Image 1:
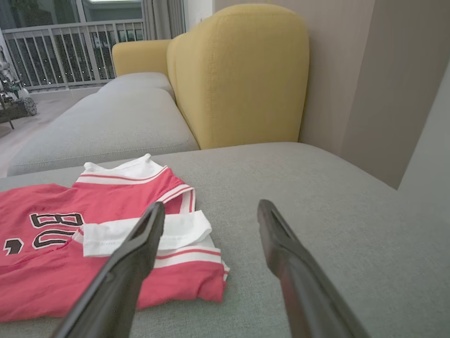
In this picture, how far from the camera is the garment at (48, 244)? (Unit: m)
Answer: About 0.250 m
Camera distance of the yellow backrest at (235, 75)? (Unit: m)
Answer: About 0.640 m
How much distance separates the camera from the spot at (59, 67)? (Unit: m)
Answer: About 3.458 m
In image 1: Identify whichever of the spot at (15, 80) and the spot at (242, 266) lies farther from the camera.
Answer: The spot at (15, 80)
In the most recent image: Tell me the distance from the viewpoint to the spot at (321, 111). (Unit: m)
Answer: About 0.690 m
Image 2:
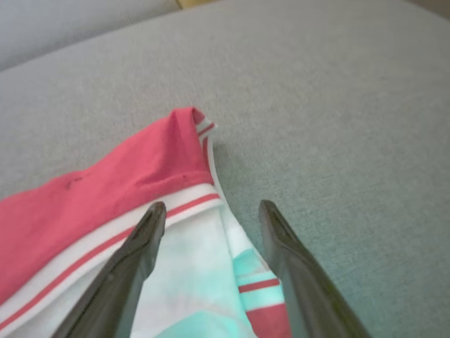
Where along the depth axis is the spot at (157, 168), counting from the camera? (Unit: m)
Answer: About 0.128 m
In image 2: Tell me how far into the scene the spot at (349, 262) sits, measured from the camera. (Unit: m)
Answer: About 0.135 m
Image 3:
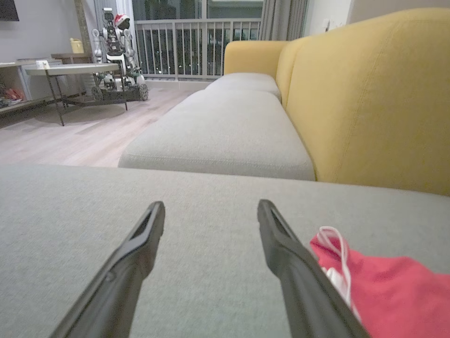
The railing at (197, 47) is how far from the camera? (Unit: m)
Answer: About 3.831 m
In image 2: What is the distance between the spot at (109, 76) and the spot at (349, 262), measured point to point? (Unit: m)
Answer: About 0.276 m
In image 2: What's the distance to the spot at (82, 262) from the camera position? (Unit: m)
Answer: About 0.106 m
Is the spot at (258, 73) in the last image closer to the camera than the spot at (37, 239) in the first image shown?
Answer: No
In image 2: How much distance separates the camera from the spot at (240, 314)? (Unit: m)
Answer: About 0.103 m
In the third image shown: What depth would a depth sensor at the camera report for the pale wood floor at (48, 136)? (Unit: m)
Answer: About 1.772 m
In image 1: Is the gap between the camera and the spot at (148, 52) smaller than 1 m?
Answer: No
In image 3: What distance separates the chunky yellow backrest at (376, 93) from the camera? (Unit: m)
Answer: About 0.507 m
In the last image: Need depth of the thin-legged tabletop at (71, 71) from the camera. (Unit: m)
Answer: About 1.935 m
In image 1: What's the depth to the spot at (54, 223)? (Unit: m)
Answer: About 0.274 m
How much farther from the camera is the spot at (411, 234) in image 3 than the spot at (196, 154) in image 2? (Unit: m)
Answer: 0.183 m
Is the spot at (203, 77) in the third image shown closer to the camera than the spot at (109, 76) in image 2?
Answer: No
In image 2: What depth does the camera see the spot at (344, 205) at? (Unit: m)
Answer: About 0.152 m
